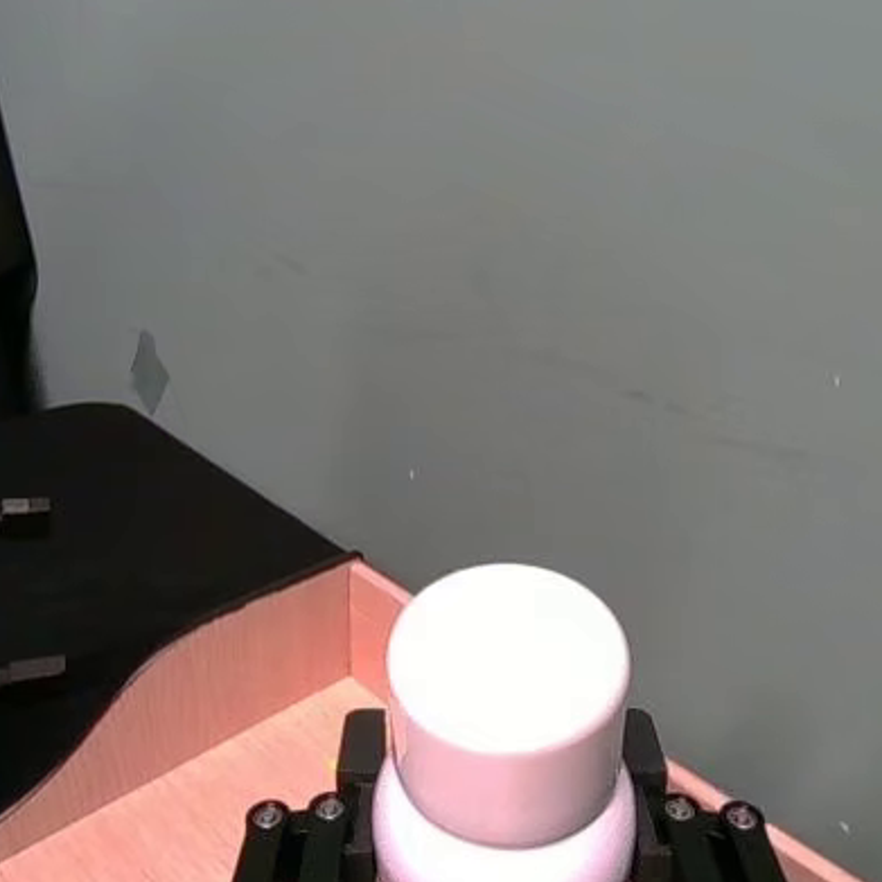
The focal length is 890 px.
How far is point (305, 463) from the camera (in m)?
0.63
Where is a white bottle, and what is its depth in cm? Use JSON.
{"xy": [504, 790], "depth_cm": 11.3}
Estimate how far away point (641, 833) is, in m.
0.14
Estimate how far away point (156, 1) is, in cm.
60.1
